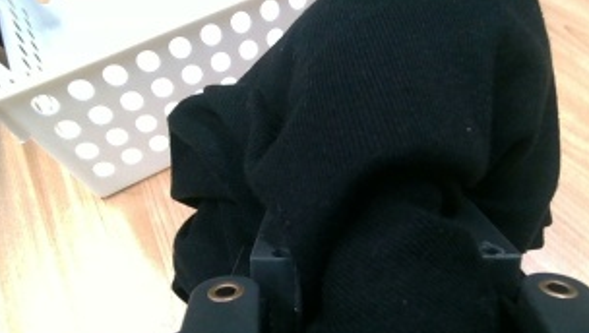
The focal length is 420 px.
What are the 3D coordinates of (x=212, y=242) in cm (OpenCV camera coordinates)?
(-2.3, 2.2, 12.1)

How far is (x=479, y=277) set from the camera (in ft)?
0.205

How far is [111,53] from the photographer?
0.178 m

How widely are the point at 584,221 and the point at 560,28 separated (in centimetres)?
14.9

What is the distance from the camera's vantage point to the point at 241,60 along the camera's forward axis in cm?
21.2

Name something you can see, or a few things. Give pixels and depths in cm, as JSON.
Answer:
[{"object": "white basket", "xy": [115, 86], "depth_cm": 19.1}, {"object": "black cloth", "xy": [403, 153], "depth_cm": 6.6}]

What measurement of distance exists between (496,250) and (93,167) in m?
0.200

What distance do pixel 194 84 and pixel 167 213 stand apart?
6.9cm

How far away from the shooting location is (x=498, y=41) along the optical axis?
0.076 metres

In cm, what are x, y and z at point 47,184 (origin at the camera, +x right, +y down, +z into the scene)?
(-14.3, 1.1, 25.6)

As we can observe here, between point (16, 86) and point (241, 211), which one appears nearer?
point (241, 211)

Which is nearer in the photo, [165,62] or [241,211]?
[241,211]

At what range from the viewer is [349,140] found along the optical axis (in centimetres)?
6.9

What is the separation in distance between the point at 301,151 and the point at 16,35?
0.274 metres

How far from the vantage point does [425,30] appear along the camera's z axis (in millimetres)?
74

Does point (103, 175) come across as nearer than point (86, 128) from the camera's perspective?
No

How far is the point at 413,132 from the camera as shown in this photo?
2.61 inches

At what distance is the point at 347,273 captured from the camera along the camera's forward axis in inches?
2.61
